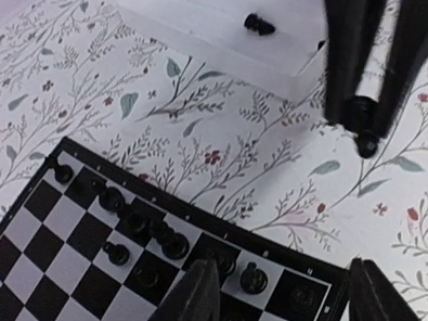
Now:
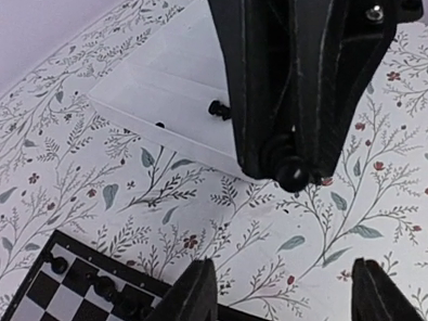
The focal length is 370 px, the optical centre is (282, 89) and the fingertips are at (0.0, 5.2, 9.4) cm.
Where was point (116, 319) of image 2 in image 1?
[120, 236]
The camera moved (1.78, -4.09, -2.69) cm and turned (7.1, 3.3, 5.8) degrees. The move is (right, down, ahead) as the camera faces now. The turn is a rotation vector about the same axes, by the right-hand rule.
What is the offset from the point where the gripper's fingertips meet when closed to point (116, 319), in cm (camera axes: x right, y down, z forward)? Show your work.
Same point in image 1: (120, 236)
Lens distortion: too large to triangulate
Estimated depth ~ 24.4 cm
Right of the camera ~ -13.8 cm
Down from the camera ~ 19.0 cm
From the fingertips = (right, down, depth) - fingertips = (-13.8, 19.0, 24.4) - (0.0, 5.2, 9.4) = (-13.8, 13.8, 15.0) cm
Between the fingers? no
